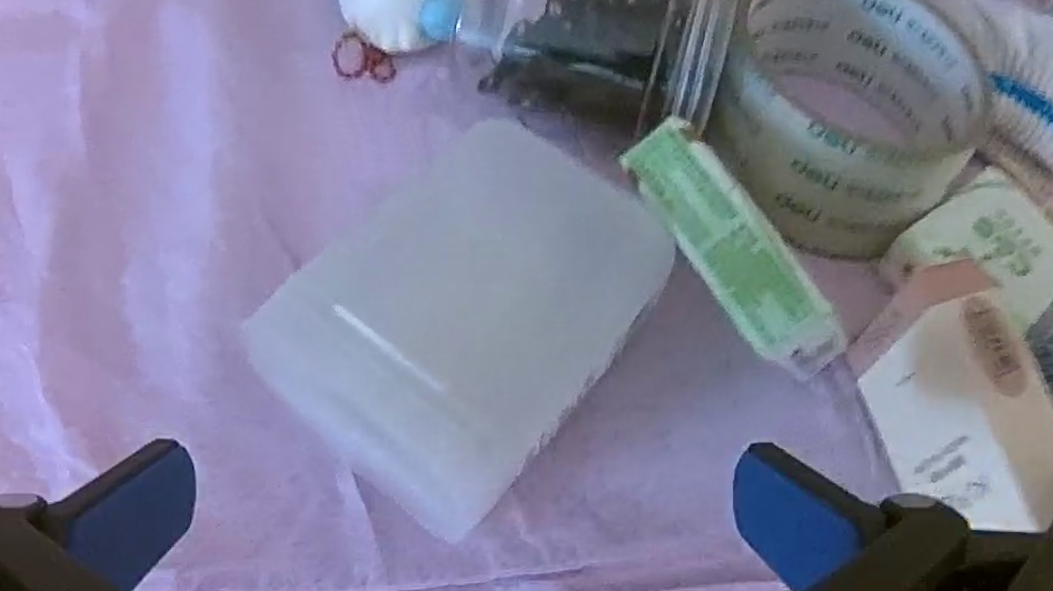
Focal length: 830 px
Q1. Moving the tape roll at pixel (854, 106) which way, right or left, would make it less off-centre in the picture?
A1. left

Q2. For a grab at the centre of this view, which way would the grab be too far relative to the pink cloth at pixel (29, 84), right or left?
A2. right

